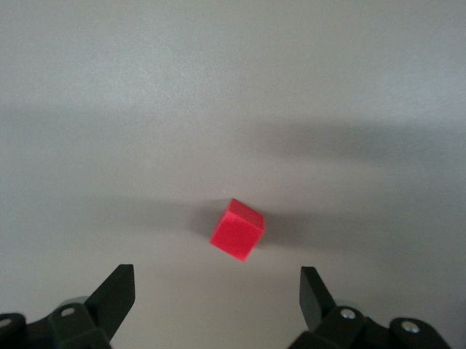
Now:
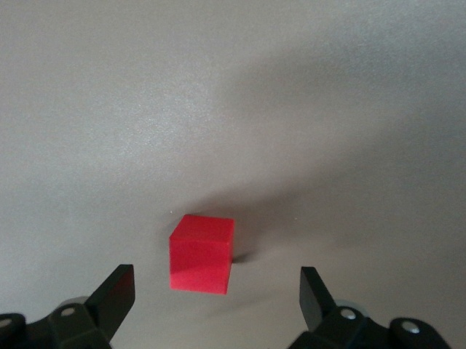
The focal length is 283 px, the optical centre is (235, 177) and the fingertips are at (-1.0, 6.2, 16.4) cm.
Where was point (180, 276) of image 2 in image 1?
[219, 238]
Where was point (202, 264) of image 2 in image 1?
[240, 237]
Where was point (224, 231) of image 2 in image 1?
[258, 222]
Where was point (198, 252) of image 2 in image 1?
[240, 227]
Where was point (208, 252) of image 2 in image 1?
[247, 231]
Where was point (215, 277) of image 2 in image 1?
[244, 249]
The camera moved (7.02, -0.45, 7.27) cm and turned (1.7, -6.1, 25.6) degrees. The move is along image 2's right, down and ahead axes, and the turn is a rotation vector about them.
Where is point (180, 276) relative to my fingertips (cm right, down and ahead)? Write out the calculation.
In image 1: (219, 238)
Lens distortion: small
With the camera's turn undone = (219, 238) rotated by (-1.7, 6.1, -25.6) degrees = (278, 241)
Disparity in x = 278 − 180 = 98 px
Pixels from centre = 278 − 235 = 43 px
Depth = (focal length × move right − pixels from centre × move ahead) / disparity = (283 × 7.02 − 43 × 7.27) / 98 = (1986.66 − 312.61) / 98 = 1674.05 / 98 = 17.1 cm
Right of the camera = (x − centre x) × depth / focal length = (180 − 235) × 17.1 / 283 = -3.3 cm
Down from the camera = (y − centre y) × depth / focal length = (276 − 177) × 17.1 / 283 = 6.0 cm
Offset = (right, down, depth) − fingertips = (-3.3, 6.0, 17.1) − (-1.0, 6.2, 16.4) = (-2.3, -0.2, 0.7) cm
Between the fingers? maybe
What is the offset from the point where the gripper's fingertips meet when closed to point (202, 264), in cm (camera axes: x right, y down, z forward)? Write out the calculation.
In image 1: (240, 237)
Lens distortion: small
With the camera's turn undone = (240, 237) rotated by (-1.7, 6.1, -25.6) degrees = (297, 231)
Disparity in x = 297 − 202 = 95 px
Pixels from centre = 297 − 235 = 62 px
Depth = (focal length × move right − pixels from centre × move ahead) / disparity = (283 × 7.02 − 62 × 7.27) / 95 = (1986.66 − 450.74) / 95 = 1535.92 / 95 = 16.2 cm
Right of the camera = (x − centre x) × depth / focal length = (202 − 235) × 16.2 / 283 = -1.9 cm
Down from the camera = (y − centre y) × depth / focal length = (264 − 177) × 16.2 / 283 = 5.0 cm
Offset = (right, down, depth) − fingertips = (-1.9, 5.0, 16.2) − (-1.0, 6.2, 16.4) = (-0.9, -1.2, -0.2) cm
Between the fingers? maybe
